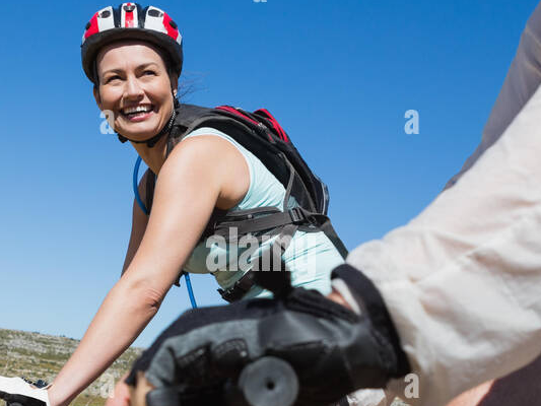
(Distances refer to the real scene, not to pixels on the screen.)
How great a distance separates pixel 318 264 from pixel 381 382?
1926 millimetres

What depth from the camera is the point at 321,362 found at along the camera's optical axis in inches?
32.6

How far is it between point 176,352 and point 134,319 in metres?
1.64

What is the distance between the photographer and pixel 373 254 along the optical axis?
33.9 inches

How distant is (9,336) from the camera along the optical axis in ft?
90.8

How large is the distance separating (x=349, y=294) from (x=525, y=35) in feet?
4.53

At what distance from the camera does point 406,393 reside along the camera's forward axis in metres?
0.89

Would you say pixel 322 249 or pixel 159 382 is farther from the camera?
pixel 322 249

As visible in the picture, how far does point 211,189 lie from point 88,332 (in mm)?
600

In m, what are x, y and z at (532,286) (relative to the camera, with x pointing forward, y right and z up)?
(0.87, 0.27, -0.09)

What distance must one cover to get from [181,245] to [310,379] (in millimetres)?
1775

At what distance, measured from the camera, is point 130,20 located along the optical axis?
11.3ft

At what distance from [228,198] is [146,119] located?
0.70 m

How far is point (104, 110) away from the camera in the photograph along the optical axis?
3402 mm

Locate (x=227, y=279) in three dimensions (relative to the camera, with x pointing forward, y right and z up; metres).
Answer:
(2.91, -0.15, -0.27)

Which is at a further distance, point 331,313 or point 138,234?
point 138,234

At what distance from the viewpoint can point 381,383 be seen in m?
0.85

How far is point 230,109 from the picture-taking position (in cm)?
307

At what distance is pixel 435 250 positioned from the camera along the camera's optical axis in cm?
85

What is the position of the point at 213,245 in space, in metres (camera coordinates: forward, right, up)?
(2.82, -0.19, -0.14)

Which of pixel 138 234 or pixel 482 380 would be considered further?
pixel 138 234
